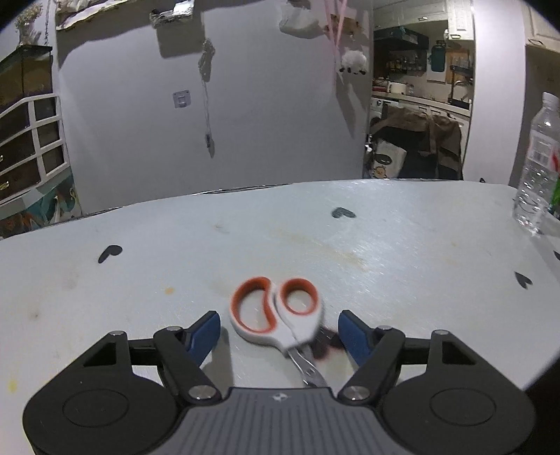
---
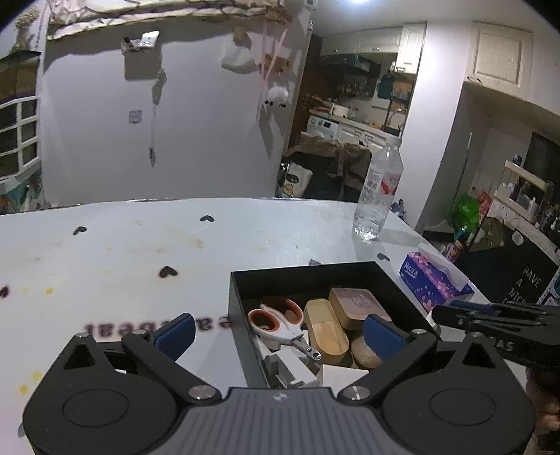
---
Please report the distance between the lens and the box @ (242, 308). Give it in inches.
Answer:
9.1 inches
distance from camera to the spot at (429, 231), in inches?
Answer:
64.5 inches
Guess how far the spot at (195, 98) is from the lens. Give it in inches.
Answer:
34.0 inches
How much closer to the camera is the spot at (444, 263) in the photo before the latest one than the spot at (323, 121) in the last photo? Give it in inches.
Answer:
94.7 inches
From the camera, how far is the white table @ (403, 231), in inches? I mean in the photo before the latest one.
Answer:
10.1 inches
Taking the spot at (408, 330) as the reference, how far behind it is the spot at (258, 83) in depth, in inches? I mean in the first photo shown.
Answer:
22.0 inches
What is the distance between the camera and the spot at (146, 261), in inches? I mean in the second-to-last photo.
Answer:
8.7 inches
